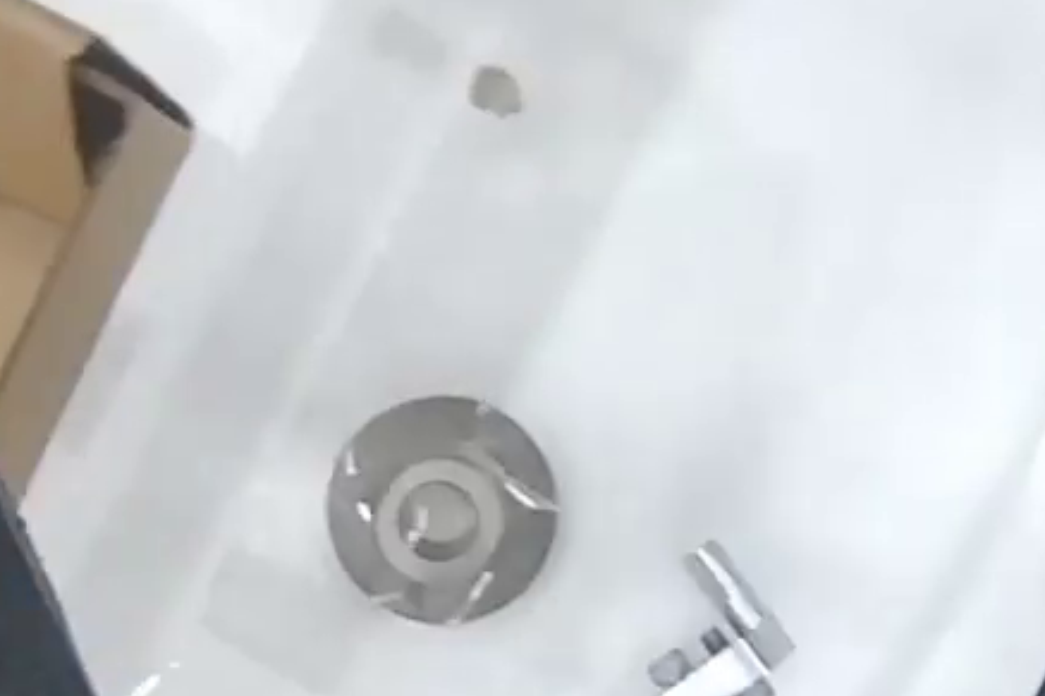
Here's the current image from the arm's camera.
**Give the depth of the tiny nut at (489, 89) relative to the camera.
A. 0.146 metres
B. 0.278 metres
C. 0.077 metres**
B. 0.278 metres

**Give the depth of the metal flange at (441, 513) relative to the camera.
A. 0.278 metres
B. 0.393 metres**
A. 0.278 metres

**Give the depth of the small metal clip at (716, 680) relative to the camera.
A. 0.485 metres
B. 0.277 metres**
B. 0.277 metres

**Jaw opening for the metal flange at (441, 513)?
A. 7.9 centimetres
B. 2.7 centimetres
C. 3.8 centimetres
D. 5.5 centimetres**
D. 5.5 centimetres

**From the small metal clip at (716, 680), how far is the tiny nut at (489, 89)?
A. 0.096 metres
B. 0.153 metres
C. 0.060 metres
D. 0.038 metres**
B. 0.153 metres

